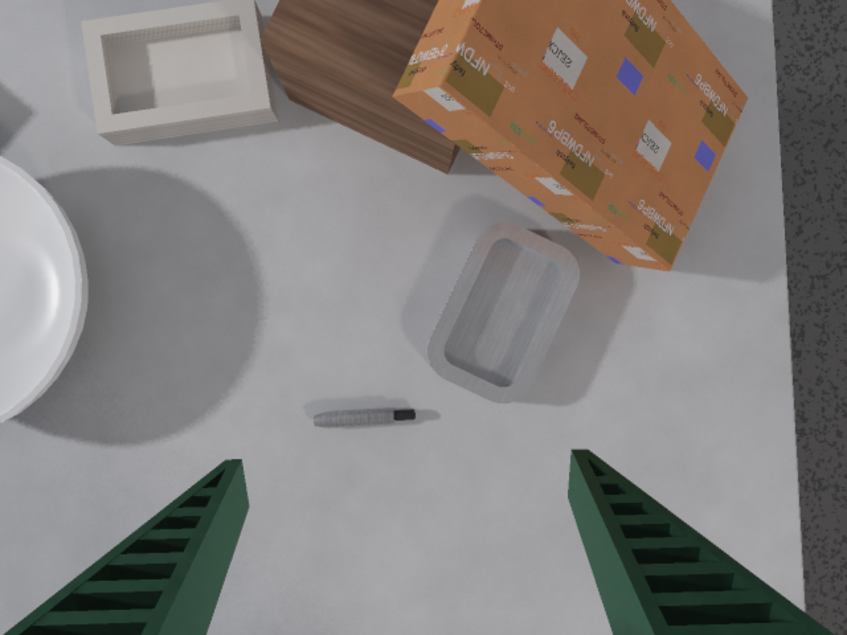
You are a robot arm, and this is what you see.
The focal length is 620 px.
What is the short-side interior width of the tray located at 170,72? 4 cm
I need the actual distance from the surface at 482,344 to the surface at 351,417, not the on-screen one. 8 cm
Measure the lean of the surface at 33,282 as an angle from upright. 89°
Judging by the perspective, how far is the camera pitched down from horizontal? 87°
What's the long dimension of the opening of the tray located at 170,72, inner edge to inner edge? 7 cm
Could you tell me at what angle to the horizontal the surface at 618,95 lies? 33°
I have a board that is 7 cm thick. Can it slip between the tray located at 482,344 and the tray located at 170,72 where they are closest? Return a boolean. True
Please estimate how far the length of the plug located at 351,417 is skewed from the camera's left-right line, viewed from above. 4°
